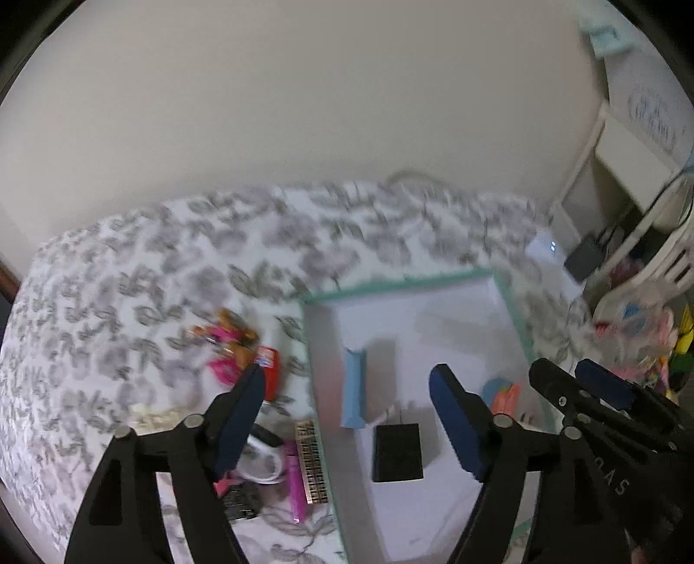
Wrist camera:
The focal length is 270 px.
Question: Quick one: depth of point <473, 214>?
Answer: 0.375 meters

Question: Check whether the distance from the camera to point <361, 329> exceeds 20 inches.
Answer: nope

